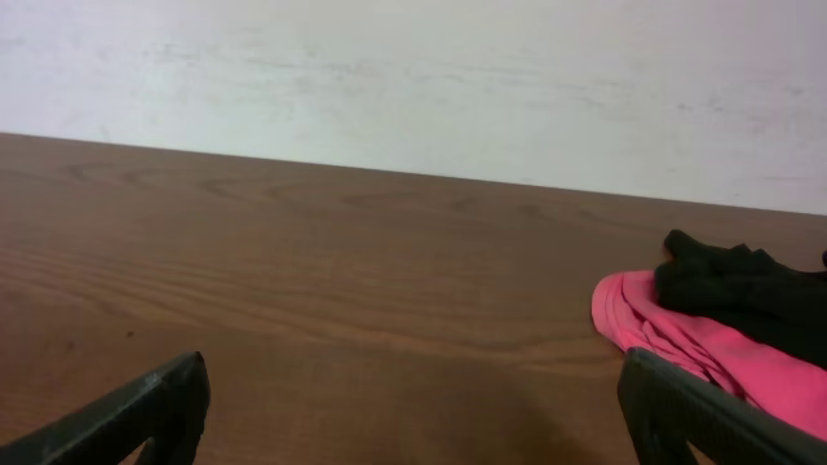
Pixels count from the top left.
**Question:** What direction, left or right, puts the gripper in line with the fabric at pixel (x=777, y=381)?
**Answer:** right

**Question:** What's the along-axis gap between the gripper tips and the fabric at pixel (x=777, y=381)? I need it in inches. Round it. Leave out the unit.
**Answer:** 5

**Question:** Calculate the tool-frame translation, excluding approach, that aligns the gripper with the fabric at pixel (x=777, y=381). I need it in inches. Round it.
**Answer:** 10 to the right, 5 down

